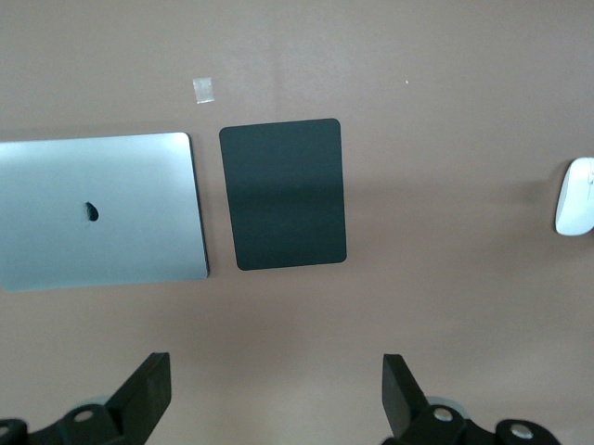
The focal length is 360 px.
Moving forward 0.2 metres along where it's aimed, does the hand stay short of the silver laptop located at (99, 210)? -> yep
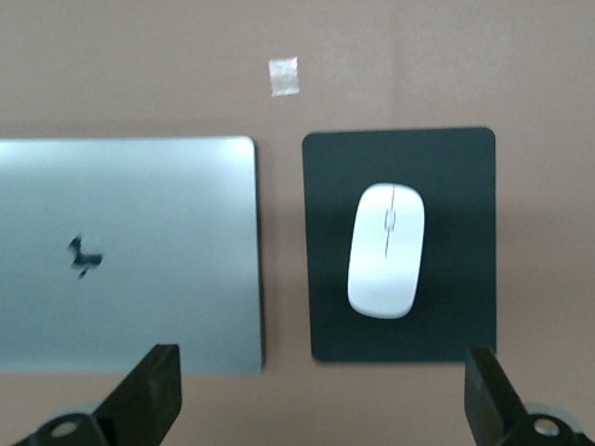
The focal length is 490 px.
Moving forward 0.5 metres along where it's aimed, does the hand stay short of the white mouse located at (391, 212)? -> nope
